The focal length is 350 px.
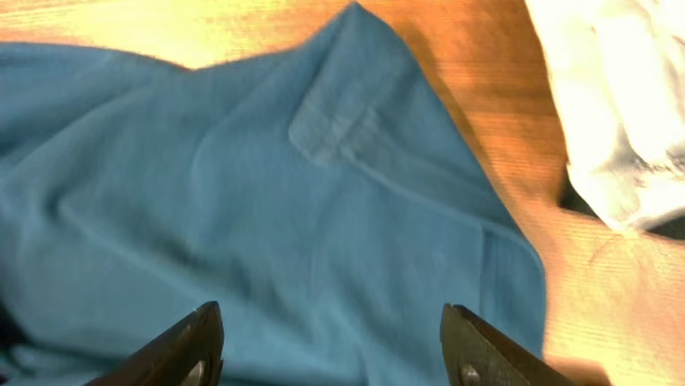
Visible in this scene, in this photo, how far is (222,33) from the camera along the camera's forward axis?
0.211 m

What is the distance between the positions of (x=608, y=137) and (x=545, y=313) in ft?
0.341

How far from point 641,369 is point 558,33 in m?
0.172

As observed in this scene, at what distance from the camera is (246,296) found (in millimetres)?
223

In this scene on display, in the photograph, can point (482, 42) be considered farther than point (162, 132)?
No

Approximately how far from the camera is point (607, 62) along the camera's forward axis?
0.117 meters

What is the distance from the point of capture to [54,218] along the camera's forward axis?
254mm

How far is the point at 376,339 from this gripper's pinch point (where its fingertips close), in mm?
125

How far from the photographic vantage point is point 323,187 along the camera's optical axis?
0.205 metres

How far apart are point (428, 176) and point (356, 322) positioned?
0.096m

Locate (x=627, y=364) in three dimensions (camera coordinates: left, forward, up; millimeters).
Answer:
(-148, 177, -88)

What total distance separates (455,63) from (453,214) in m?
0.080

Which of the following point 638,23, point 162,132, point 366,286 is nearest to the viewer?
point 638,23

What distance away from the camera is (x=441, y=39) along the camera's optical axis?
0.601ft

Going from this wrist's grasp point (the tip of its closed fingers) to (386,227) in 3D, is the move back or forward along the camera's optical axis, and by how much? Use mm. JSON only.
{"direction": "forward", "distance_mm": 104}

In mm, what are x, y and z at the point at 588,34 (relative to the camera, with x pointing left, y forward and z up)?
(-90, 124, 57)

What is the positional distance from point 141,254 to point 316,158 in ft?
0.468

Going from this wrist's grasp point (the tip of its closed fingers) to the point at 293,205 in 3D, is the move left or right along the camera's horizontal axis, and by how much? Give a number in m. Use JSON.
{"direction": "left", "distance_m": 0.027}

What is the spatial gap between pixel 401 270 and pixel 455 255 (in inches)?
1.21

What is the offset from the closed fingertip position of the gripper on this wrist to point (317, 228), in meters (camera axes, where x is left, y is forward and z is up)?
(0.013, 0.113, 0.013)

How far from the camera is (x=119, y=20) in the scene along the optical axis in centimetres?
22.6

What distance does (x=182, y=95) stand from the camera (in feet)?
0.724

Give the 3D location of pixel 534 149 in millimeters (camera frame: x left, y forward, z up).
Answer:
(-100, 177, 22)

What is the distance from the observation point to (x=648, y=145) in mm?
117

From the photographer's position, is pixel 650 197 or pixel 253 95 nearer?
pixel 650 197

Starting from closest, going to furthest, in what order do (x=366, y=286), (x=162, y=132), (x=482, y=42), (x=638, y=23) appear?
1. (x=638, y=23)
2. (x=482, y=42)
3. (x=366, y=286)
4. (x=162, y=132)

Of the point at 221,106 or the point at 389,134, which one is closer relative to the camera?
the point at 389,134
